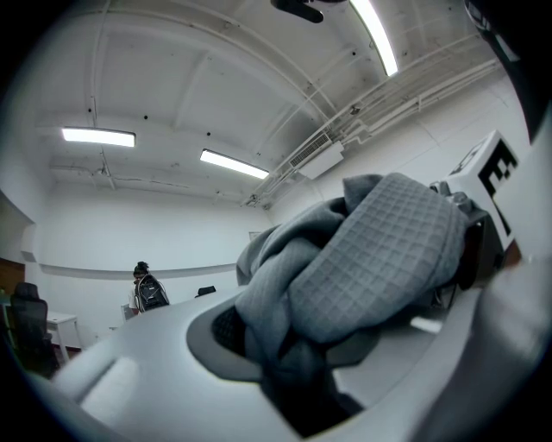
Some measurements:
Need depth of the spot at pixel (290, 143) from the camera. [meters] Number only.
2.58
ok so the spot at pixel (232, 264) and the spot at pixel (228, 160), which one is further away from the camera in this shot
spot at pixel (232, 264)
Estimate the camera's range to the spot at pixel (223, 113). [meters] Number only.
1.63
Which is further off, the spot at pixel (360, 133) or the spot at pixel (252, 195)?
spot at pixel (252, 195)
